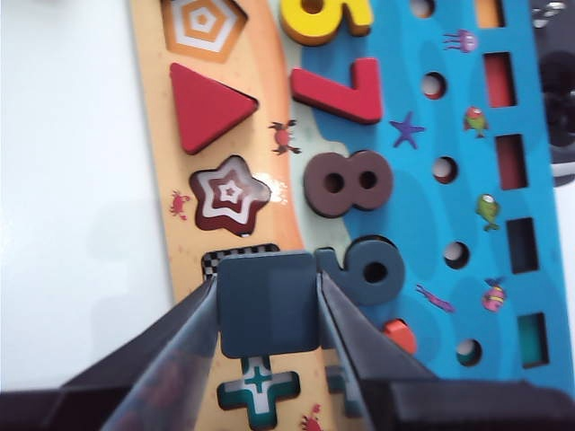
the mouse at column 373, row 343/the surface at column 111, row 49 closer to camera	Not in the image
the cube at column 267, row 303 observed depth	115 mm
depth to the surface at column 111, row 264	177 mm
